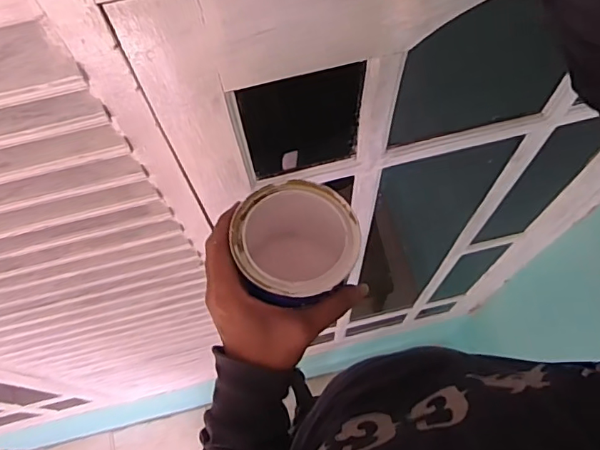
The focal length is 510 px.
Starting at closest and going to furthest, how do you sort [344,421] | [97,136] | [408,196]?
1. [344,421]
2. [97,136]
3. [408,196]

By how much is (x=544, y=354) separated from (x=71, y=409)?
1.313 metres

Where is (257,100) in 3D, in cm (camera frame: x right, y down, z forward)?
(-9.4, -27.5, 115.3)

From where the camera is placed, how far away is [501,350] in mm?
1375

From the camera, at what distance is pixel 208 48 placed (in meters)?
0.368

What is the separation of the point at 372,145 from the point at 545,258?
86.2cm

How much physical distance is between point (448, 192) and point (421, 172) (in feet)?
0.350

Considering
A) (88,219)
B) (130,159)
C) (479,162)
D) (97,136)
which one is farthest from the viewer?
(479,162)

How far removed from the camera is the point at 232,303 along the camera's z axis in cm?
37.8

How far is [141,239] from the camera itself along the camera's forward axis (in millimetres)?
607

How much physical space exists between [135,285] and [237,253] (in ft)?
1.346

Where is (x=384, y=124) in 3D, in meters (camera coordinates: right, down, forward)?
(0.082, -0.098, 0.510)

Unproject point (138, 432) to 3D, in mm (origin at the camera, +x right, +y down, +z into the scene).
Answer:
(-702, 899, 2186)

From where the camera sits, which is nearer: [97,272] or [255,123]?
[97,272]

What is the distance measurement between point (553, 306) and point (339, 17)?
3.563 ft

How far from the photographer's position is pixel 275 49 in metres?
0.393

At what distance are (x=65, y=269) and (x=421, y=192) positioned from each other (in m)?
1.277

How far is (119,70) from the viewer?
0.366 metres

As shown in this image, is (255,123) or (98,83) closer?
(98,83)

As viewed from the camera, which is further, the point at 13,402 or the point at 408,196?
the point at 408,196

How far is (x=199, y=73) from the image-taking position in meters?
0.388

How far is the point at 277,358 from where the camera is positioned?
15.00 inches

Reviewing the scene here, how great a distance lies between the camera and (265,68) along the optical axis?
407mm
